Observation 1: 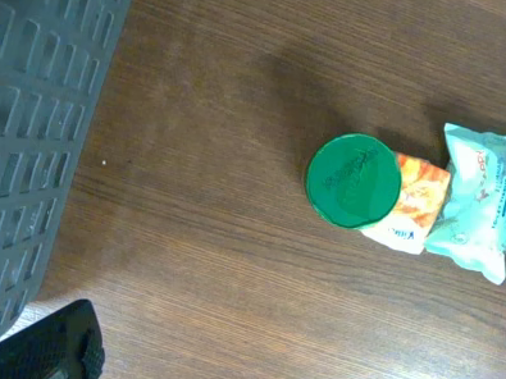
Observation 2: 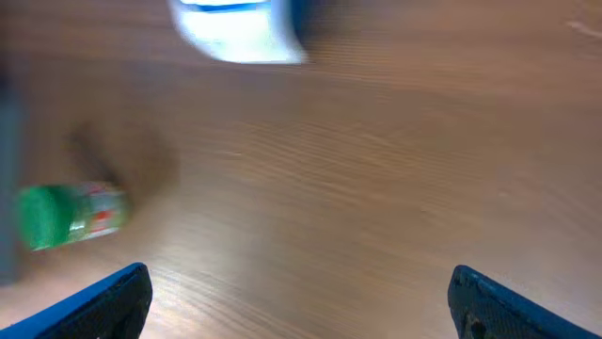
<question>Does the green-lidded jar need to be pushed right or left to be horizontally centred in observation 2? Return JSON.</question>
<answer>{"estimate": "right"}</answer>
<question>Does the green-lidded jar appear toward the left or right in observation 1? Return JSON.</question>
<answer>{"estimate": "right"}</answer>
